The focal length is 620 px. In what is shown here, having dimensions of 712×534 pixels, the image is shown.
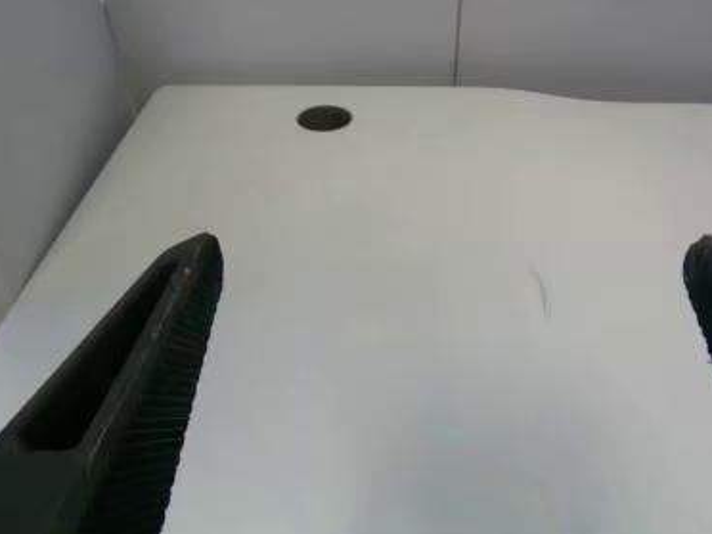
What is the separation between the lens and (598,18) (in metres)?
0.69

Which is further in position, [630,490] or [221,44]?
[221,44]

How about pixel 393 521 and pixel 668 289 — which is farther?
pixel 668 289

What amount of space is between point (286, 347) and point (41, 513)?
351mm

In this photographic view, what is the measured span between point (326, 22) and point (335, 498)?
1.858 feet

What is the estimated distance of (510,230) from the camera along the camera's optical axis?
20.13 inches

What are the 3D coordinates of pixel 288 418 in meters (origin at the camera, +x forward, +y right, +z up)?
(0.376, -0.040, -0.091)

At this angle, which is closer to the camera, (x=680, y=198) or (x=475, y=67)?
(x=680, y=198)

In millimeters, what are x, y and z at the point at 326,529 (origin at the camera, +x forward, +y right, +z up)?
(320, -15, -136)

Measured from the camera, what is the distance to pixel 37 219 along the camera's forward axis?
1.672 ft

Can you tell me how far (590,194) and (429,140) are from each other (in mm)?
172

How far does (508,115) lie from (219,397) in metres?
0.45

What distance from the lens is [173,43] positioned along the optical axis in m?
0.75

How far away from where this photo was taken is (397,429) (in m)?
0.37

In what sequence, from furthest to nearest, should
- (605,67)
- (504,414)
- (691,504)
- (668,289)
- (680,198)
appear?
(605,67), (680,198), (668,289), (504,414), (691,504)

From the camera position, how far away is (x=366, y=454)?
0.35 metres

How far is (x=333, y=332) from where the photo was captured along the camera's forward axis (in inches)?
16.90

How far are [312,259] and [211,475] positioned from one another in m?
0.19

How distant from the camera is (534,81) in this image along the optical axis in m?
0.75

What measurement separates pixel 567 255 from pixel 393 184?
0.570 feet

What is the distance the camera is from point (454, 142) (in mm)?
627

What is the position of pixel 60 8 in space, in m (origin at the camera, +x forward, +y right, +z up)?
(0.589, -0.268, 0.236)

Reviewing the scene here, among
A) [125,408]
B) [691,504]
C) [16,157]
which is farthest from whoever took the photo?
[16,157]
